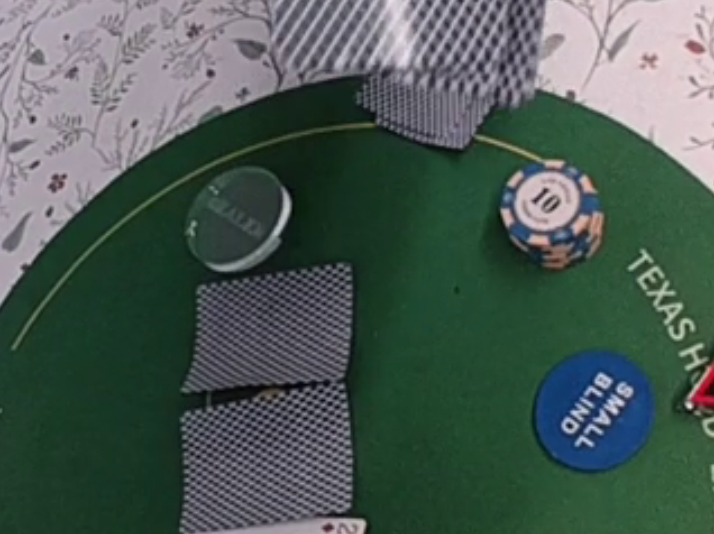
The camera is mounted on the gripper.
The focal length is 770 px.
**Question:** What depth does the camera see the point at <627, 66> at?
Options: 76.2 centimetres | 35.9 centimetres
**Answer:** 35.9 centimetres

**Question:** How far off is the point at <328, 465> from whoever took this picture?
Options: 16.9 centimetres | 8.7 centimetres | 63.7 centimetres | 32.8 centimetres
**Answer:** 32.8 centimetres

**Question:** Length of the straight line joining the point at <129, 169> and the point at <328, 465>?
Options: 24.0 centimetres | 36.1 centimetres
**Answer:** 24.0 centimetres

